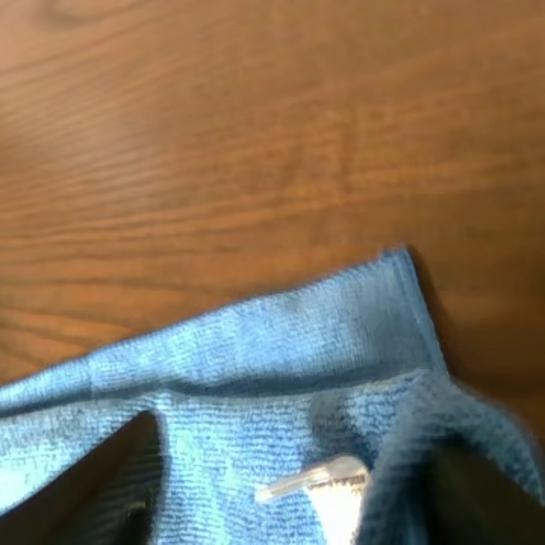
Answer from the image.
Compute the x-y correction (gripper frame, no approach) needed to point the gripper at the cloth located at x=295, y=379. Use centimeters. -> 0.3 centimeters right; 2.5 centimeters down
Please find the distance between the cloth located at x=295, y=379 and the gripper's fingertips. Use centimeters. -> ~6.0 centimeters
